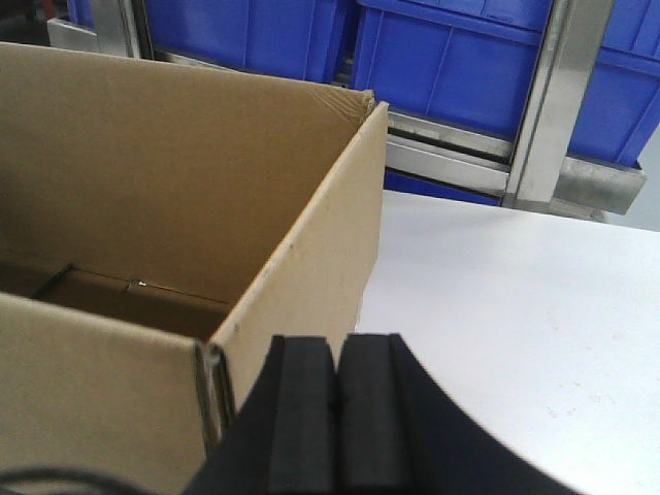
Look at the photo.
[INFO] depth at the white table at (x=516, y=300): 57.8 cm
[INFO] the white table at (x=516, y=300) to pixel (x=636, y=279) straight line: 16.3 cm
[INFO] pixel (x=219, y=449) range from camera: 7.5 cm
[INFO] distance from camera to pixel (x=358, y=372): 9.5 cm
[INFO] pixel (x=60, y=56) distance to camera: 42.1 cm
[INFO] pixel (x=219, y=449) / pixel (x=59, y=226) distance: 52.5 cm
